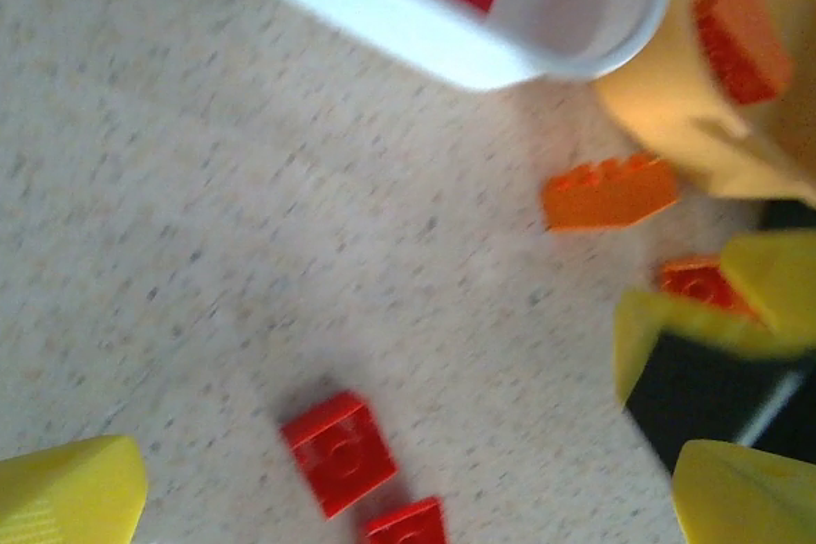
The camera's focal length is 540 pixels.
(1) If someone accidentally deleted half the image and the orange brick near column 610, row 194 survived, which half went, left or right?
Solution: left
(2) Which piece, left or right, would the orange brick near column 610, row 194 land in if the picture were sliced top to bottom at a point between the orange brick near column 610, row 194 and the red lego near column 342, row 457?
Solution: right
